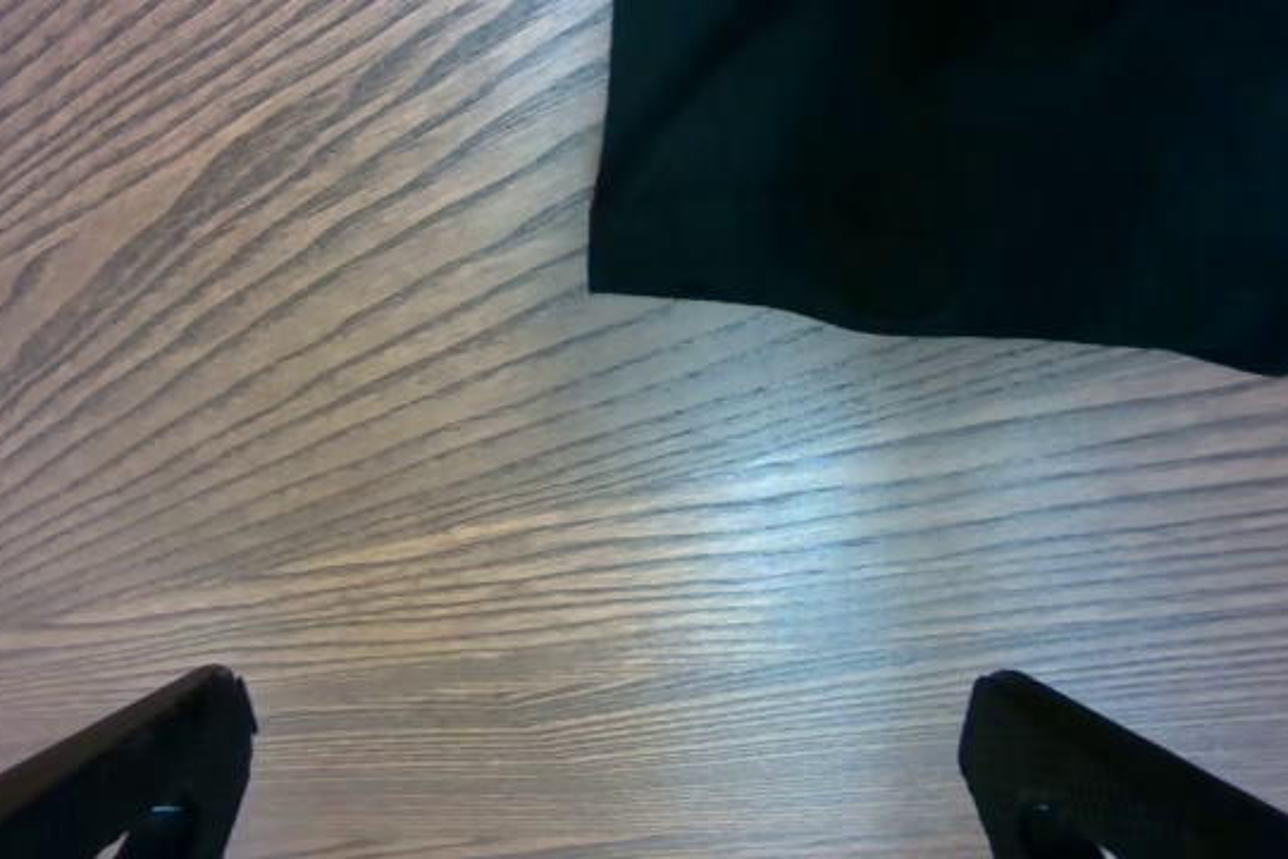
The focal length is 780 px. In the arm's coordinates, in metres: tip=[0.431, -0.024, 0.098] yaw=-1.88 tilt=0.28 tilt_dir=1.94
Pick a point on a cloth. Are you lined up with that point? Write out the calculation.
Cloth: at (986, 168)
Spot straight below the gripper: (707, 331)
Error right in the image ≈ 0.048 m
Error up in the image ≈ 0.043 m
Image right, in the arm's axes = (cos(yaw), sin(yaw)) = (cos(-1.88), sin(-1.88)) = (-0.304, -0.953)
Image up, in the arm's axes = (-sin(yaw), cos(yaw)) = (0.953, -0.304)
Move = error right × image right + error up × image up = 0.048 × (-0.304, -0.953) + 0.043 × (0.953, -0.304) = (0.026, -0.059) m
Target = tip + move = (0.431, -0.024) + (0.026, -0.059) = (0.457, -0.083) m
Distance to move = √(0.026² + (-0.059)²) = 0.064 m
Lined up (within 0.02 m)? 0.064 ≥ 0.02, so no
